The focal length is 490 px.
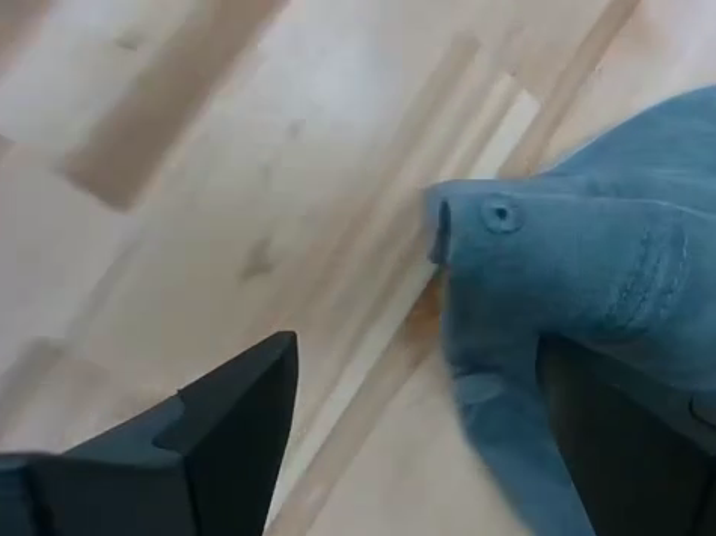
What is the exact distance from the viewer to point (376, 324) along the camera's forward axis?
0.167 m

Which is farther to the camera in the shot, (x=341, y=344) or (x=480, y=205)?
(x=341, y=344)

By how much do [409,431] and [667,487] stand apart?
115 mm

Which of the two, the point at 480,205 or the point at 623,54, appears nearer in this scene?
the point at 480,205

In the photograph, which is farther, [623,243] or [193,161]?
[193,161]

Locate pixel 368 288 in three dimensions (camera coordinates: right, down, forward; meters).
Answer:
(0.004, 0.007, 0.166)

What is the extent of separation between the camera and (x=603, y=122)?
18.7 cm

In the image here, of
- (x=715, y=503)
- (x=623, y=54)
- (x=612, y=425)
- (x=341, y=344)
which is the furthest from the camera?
(x=623, y=54)

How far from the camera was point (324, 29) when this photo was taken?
0.156 meters

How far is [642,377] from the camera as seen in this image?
0.081 meters

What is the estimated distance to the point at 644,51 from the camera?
0.625 ft

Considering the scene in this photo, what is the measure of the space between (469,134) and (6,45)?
0.139 m

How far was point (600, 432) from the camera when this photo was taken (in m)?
0.080

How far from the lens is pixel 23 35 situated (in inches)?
5.32

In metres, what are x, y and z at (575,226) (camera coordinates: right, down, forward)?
(0.048, -0.009, 0.106)

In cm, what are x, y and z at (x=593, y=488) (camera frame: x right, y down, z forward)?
(4.1, 3.9, 8.3)

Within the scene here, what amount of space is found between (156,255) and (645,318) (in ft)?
0.436

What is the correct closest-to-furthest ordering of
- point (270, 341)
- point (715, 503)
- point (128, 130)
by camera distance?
point (715, 503)
point (270, 341)
point (128, 130)

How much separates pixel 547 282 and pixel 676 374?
0.049 meters

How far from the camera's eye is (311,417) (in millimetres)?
163

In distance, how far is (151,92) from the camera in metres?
0.144

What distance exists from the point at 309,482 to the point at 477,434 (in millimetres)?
60

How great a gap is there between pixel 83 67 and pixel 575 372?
0.485 feet
